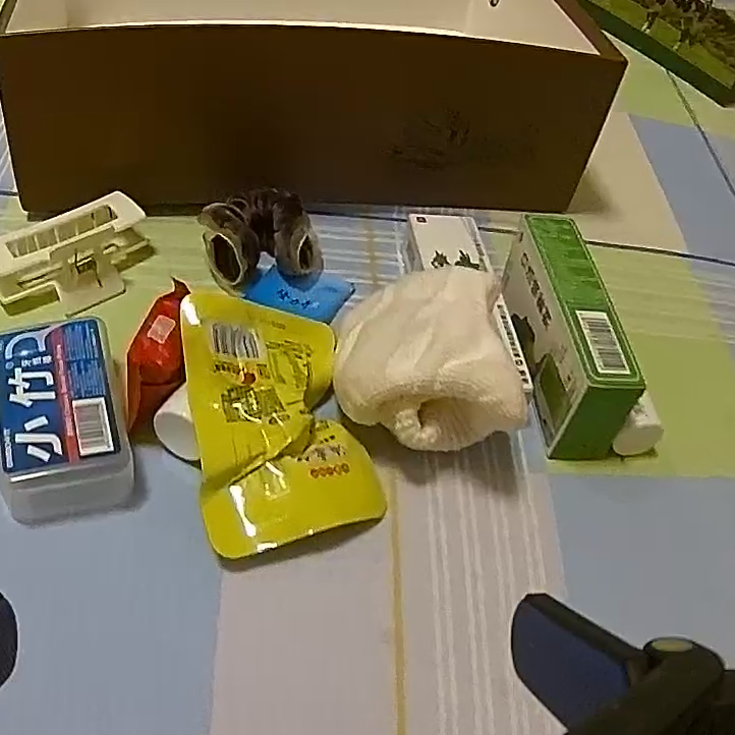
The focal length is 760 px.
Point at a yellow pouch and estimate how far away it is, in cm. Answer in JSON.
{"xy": [282, 474], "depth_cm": 30.7}
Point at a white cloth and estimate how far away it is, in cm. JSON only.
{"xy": [423, 364], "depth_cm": 29.3}
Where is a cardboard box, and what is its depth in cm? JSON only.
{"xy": [180, 48], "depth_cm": 34.2}
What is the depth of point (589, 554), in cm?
31.6
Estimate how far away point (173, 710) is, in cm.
26.7
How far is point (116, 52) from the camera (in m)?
0.339
